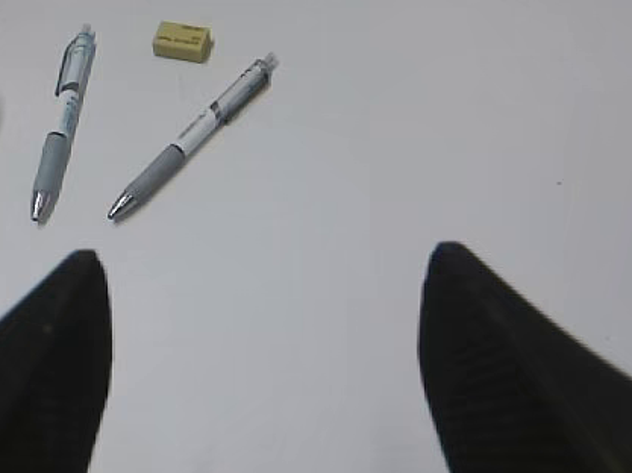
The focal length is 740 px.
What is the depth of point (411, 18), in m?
0.486
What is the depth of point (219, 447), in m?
0.322
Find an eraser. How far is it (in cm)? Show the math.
Pixel: (184, 41)
Opposite edges: (155, 37), (211, 46)
Size in the image = sqrt((211 - 155)**2 + (46 - 37)**2) = 57 px
True size ~ 3.5 cm
Distance = focal length * true size / size in the image = 740 * 3.5 / 57 = 45.4 cm
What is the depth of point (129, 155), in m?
0.420
